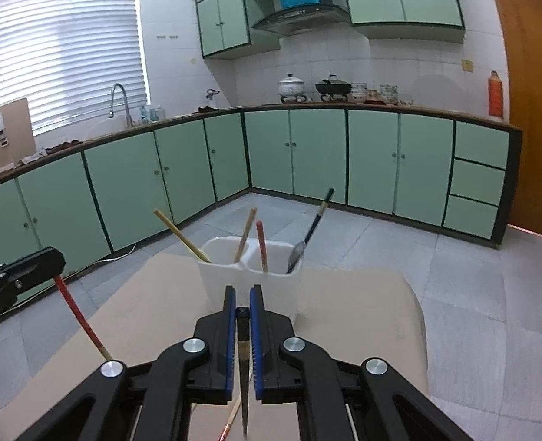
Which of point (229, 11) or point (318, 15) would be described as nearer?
point (318, 15)

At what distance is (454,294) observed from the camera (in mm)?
1058

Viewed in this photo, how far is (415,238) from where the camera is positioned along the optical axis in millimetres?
1553

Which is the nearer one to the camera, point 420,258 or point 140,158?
point 420,258

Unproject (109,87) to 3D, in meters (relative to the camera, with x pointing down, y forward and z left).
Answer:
(-1.090, 1.662, 1.267)

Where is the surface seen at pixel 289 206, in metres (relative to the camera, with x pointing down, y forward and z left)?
(-0.113, 2.141, -0.152)

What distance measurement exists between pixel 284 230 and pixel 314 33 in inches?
71.47

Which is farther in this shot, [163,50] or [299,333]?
[163,50]

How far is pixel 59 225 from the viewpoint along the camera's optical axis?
1.185m

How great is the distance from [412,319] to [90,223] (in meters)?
1.654

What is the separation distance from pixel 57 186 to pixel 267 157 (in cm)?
163.8

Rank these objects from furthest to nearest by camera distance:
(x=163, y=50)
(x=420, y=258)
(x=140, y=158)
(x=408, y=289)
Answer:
(x=163, y=50) > (x=140, y=158) > (x=420, y=258) > (x=408, y=289)

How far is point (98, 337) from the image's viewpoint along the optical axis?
1.207 feet

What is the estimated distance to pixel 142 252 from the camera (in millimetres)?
1606

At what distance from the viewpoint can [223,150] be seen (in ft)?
6.960

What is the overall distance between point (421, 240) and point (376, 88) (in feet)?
4.191

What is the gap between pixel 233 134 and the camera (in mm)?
2179

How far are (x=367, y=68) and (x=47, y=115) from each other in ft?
8.357

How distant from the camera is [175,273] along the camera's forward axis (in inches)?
21.57

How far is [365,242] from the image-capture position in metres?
1.578

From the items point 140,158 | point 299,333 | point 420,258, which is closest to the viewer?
point 299,333

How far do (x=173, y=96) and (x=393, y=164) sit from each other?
1.956 metres

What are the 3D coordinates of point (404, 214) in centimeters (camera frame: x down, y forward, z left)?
(-4.3, 168.5, -93.4)
